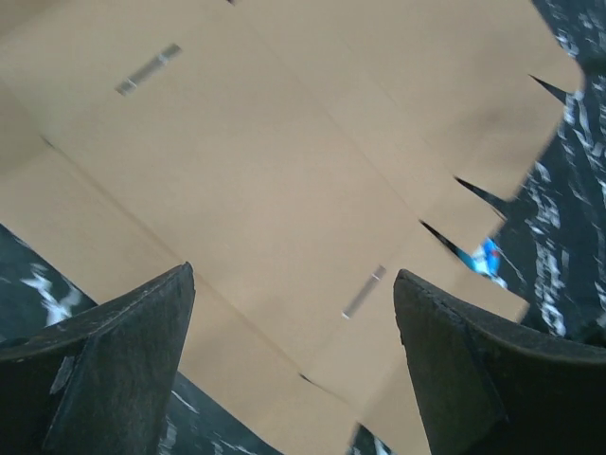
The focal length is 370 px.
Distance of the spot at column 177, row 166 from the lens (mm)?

Somewhere near 283 millimetres.

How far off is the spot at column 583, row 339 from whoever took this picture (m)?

It's 0.439 metres away.

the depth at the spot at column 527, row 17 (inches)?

Roughly 17.0 inches.

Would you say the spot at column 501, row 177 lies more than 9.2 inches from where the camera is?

Yes

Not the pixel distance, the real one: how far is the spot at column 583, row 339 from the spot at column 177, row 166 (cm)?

49.6 centimetres

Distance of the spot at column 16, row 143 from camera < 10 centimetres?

No

